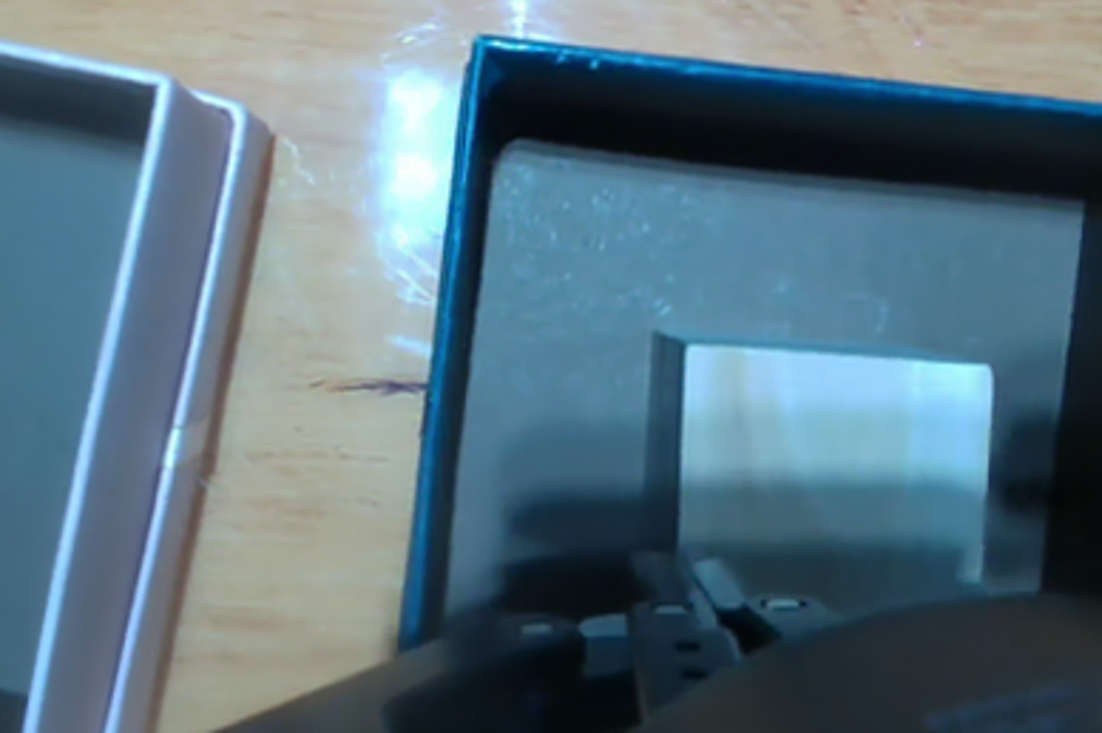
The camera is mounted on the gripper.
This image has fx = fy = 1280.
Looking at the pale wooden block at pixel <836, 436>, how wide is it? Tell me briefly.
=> Edge to edge, the pale wooden block at pixel <836, 436> spans 0.036 meters.
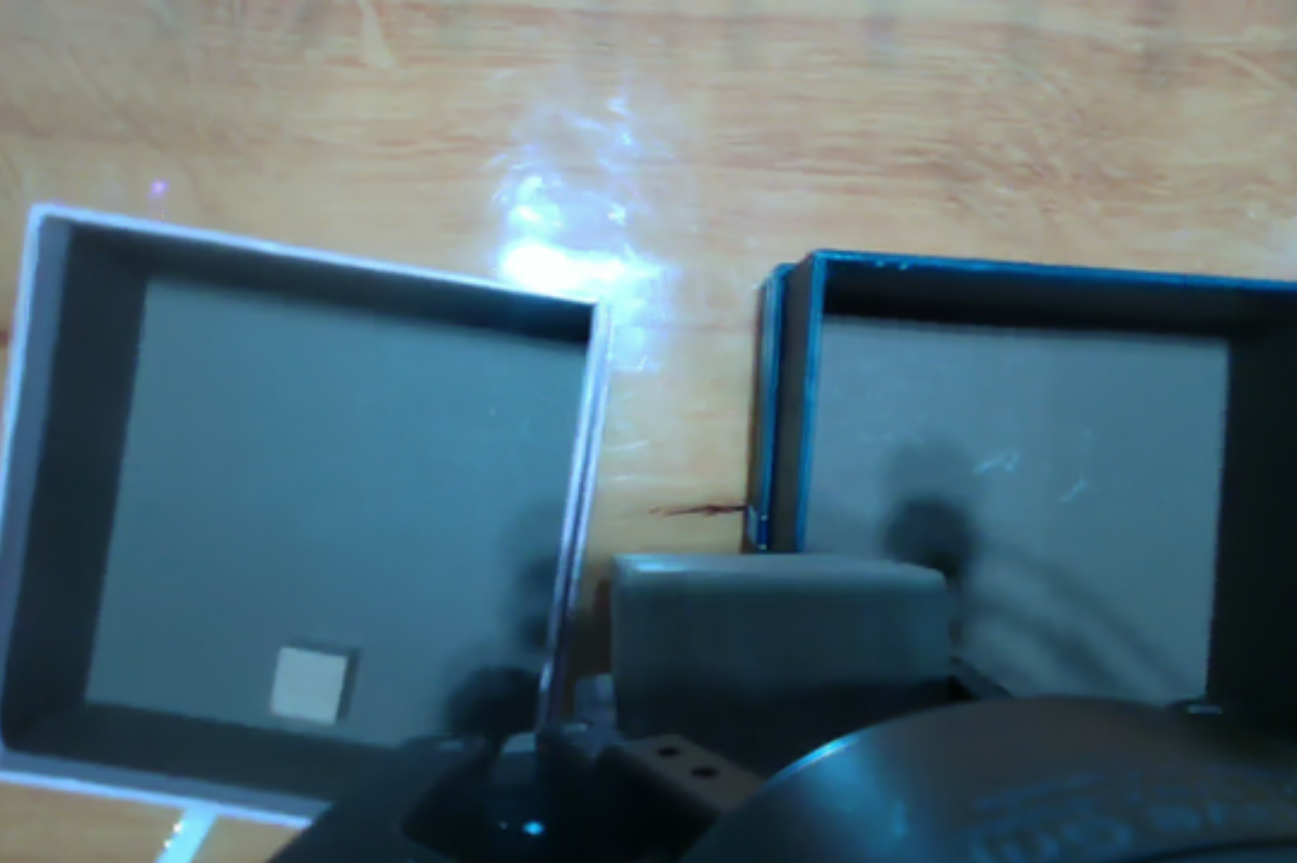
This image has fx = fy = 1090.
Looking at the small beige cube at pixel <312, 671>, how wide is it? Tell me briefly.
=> Edge to edge, the small beige cube at pixel <312, 671> spans 0.020 meters.
